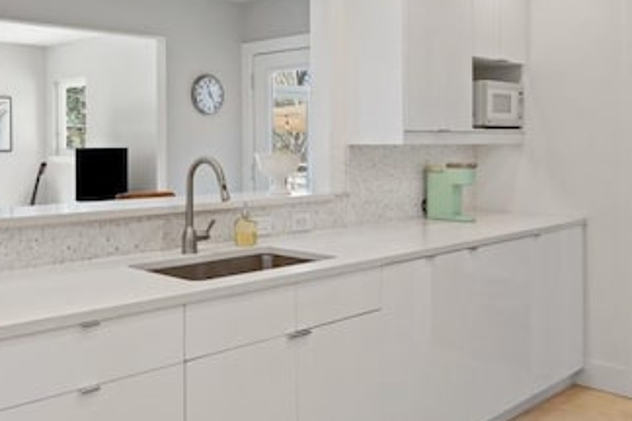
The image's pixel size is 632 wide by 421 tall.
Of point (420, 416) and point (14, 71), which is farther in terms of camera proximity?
point (14, 71)

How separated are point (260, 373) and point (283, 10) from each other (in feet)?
13.9

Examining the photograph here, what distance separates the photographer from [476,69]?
13.3 ft

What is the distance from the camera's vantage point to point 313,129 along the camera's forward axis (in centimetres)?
331

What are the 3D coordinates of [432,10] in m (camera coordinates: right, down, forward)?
(0.53, -0.92, 3.23)

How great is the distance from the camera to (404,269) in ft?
8.79

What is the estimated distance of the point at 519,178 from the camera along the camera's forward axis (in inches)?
161

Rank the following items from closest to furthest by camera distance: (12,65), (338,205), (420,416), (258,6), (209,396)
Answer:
(209,396) < (420,416) < (338,205) < (258,6) < (12,65)

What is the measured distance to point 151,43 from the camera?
5.94 m

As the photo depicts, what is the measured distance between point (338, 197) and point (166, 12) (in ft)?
9.85

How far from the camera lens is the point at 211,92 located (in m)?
5.97

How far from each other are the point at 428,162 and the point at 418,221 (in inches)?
15.8

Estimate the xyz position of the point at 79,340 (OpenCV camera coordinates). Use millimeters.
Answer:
(-573, 313, 1663)

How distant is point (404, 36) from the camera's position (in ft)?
10.2

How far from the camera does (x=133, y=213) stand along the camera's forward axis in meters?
2.42

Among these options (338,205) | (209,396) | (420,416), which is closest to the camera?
(209,396)

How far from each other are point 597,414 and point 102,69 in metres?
5.20

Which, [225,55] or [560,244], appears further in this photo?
[225,55]

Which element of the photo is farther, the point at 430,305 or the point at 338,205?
the point at 338,205

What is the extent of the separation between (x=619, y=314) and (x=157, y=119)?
3.66 m

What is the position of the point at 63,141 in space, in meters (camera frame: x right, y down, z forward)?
(-2.88, -0.78, 7.62)

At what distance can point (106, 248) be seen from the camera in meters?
2.40

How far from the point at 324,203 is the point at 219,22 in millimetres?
3261
